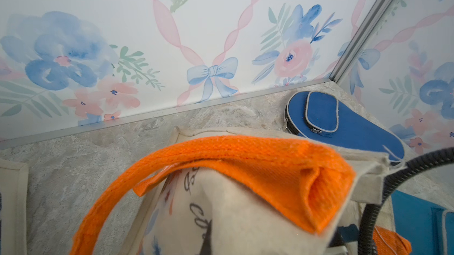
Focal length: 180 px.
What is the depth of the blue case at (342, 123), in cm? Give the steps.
Real size ≈ 30.5 cm
Edges: (286, 107), (400, 140)
Size in pixels = √((400 − 286)² + (140 − 107)²) = 119 px
Depth = focal length × real size ÷ size in pixels = 180 × 30.5 ÷ 119 = 46.1 cm
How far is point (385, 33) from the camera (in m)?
0.545
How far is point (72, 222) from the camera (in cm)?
29.3
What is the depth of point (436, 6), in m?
0.452
